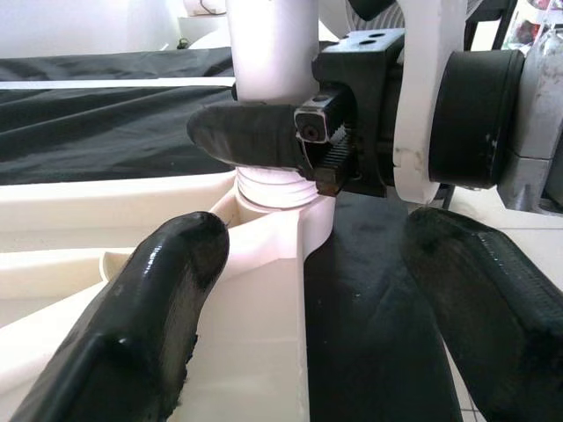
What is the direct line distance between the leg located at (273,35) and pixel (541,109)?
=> I get 91 mm.
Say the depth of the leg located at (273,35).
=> Roughly 132 mm.
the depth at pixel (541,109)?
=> I'd say 90 mm.
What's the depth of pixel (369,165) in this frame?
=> 124 mm from the camera.
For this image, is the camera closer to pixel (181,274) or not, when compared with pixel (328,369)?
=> Yes.
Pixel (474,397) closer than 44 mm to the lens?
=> No.
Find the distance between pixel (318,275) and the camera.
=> 206 mm.
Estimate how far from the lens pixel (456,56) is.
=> 104 mm or so.
